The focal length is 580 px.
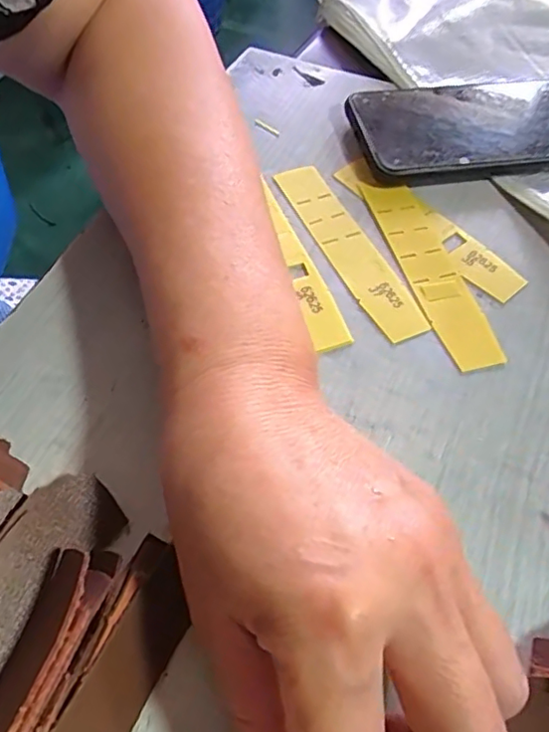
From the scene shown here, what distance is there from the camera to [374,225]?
30.4 cm

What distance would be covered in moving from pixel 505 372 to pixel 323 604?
166 millimetres

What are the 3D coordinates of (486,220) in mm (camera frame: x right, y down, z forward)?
(115, -79, 313)

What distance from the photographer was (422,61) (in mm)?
375

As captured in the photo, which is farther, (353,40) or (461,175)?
(353,40)

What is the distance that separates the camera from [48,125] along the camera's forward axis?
1470 millimetres

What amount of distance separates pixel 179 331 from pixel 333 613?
10.0 centimetres

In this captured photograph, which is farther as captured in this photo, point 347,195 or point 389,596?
point 347,195

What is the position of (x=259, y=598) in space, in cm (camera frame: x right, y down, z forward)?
(-0.4, 5.5, 13.9)

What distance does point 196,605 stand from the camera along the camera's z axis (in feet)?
0.556

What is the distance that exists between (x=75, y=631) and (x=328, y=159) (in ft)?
0.892

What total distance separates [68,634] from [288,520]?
0.255ft

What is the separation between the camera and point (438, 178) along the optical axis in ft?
1.043

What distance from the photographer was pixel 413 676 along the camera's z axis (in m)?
0.141

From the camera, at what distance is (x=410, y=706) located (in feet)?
0.468

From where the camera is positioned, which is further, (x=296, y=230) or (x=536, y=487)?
(x=296, y=230)

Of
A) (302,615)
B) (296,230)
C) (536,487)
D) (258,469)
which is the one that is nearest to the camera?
(302,615)

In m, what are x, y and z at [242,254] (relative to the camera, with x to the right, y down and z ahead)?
(-0.012, -0.040, 0.207)

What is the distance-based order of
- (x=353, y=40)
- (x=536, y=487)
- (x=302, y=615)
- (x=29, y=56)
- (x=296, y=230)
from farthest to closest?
(x=353, y=40)
(x=296, y=230)
(x=29, y=56)
(x=536, y=487)
(x=302, y=615)

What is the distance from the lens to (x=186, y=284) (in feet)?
0.648

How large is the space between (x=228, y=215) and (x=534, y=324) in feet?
0.510

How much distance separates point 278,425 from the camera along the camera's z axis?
0.172m

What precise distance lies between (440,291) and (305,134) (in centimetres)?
13.5
